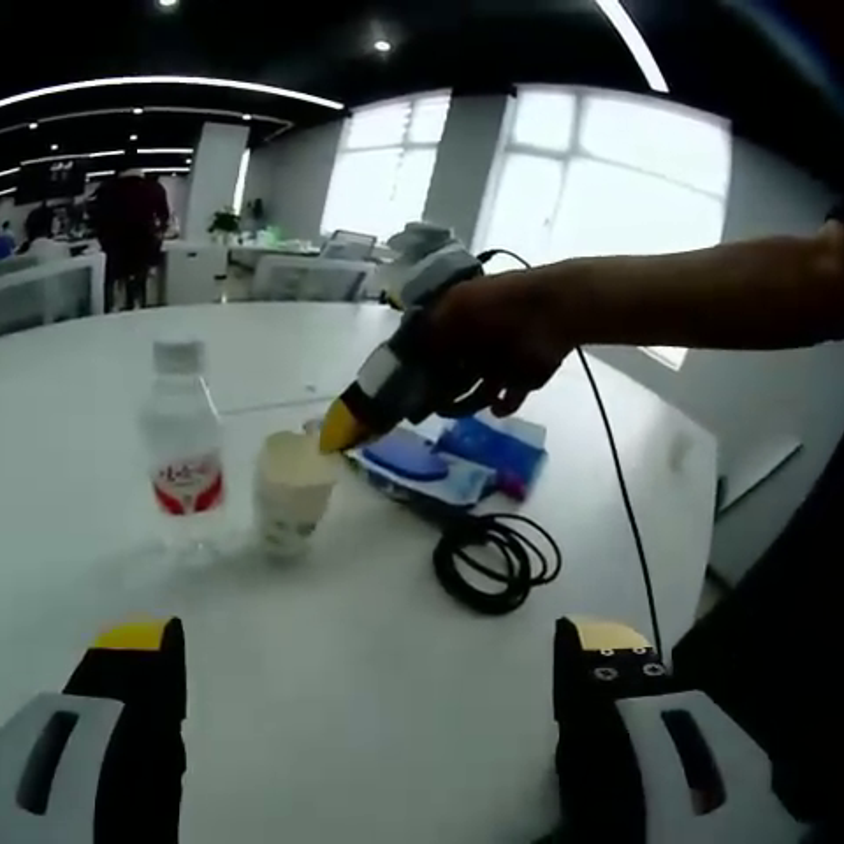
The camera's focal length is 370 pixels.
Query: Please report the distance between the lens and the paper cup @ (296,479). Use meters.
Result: around 0.258 meters
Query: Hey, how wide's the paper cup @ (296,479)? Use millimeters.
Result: around 55 millimeters
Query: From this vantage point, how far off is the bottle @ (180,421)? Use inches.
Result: around 7.6 inches
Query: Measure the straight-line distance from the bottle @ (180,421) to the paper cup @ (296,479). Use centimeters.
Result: around 9.4 centimeters
